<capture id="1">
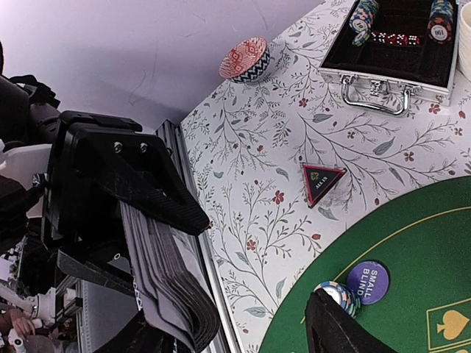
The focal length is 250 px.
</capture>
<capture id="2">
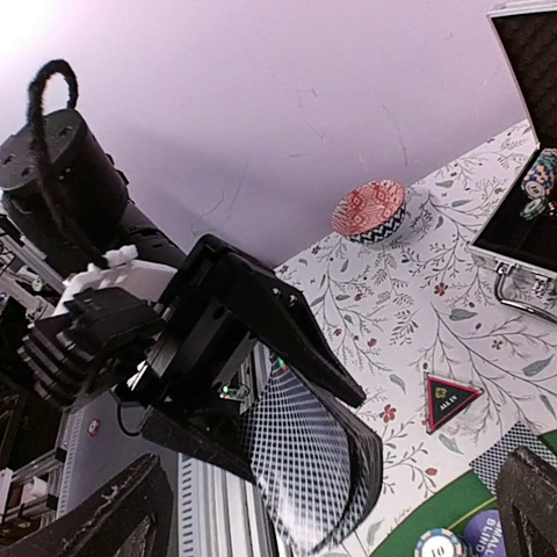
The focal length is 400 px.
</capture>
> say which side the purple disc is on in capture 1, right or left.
right
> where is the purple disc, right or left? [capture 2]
right
